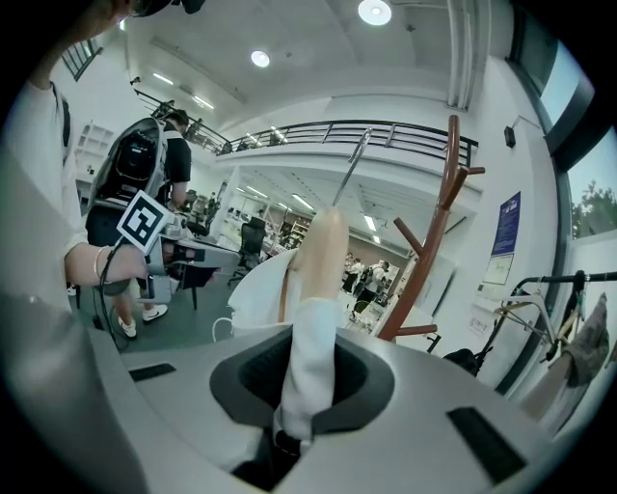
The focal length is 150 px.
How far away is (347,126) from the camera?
7.968 feet

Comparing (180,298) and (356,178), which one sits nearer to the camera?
(180,298)

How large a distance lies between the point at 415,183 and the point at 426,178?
18.6 centimetres

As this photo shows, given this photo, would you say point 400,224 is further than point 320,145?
No

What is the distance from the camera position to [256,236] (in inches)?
98.48

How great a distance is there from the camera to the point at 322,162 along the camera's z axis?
2368mm

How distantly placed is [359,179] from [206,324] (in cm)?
287.7

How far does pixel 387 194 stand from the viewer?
270.2 centimetres

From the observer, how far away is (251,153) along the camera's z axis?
3653mm

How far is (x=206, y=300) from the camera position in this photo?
65.20 inches

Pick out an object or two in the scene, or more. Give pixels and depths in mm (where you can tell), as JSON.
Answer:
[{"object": "coat rack", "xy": [435, 231], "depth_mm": 241}, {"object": "metal hook", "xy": [352, 166]}]

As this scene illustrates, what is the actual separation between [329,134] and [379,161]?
60.13 inches

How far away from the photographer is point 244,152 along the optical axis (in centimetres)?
389.3

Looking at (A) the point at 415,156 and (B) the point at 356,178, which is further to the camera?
(B) the point at 356,178

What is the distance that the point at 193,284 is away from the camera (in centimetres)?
20.1

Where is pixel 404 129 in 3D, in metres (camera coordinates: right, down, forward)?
(1.675, -2.096, 1.846)

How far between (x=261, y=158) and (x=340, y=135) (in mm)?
2095

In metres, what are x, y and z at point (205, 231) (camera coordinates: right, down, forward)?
(-2.467, -0.438, 3.054)
